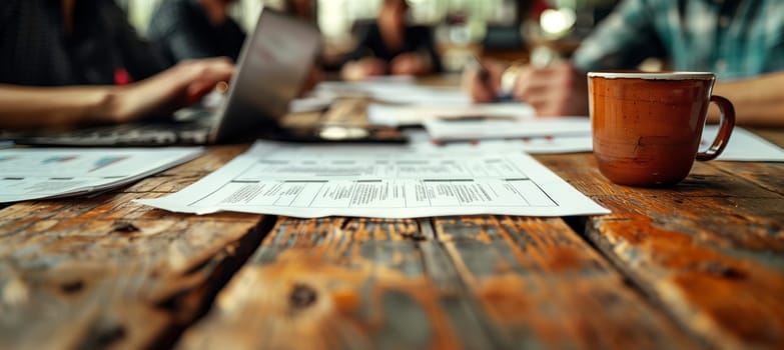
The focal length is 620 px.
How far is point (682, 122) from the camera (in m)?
0.40
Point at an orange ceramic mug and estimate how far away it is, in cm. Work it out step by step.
Pixel: (653, 124)
Edge pixels: (593, 131), (734, 115)
Apparent size = √((734 − 593)² + (131 − 115)²) = 142 px
Physical size ≈ 9.4 cm
Depth = focal length × physical size / apparent size = 620 × 9.4 / 142 = 41.0 cm
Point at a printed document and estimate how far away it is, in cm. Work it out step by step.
Pixel: (381, 185)
Edge pixels: (137, 201), (606, 209)
Apparent size = √((606 − 137)² + (209 − 201)²) = 469 px
Physical size ≈ 32.5 cm
Depth = focal length × physical size / apparent size = 620 × 32.5 / 469 = 43.0 cm
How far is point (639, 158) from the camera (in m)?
0.42
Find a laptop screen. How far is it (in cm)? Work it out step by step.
Pixel: (267, 75)
Edge pixels: (228, 140), (299, 20)
Apparent size = √((299 − 228)² + (140 − 20)²) = 139 px
Physical size ≈ 15.2 cm
Depth = focal length × physical size / apparent size = 620 × 15.2 / 139 = 67.8 cm
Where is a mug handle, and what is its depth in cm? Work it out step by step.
Pixel: (722, 129)
Edge pixels: (710, 159), (729, 100)
Apparent size = √((729 − 710)² + (159 − 100)²) = 62 px
Physical size ≈ 4.4 cm
Depth = focal length × physical size / apparent size = 620 × 4.4 / 62 = 44.0 cm
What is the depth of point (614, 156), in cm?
42.9
